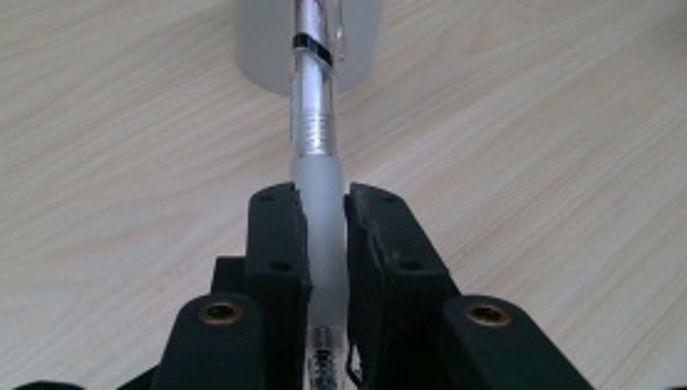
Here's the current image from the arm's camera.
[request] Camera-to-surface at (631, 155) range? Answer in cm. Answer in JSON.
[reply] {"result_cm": 30.0}
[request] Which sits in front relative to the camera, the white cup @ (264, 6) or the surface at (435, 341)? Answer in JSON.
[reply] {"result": "surface at (435, 341)"}
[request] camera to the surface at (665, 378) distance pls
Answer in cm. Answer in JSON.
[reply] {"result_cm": 21.8}
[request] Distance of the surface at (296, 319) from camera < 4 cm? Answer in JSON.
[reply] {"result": false}
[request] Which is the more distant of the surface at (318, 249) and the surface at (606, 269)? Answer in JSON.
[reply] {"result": "surface at (606, 269)"}
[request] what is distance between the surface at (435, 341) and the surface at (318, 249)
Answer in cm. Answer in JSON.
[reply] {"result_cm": 2.9}
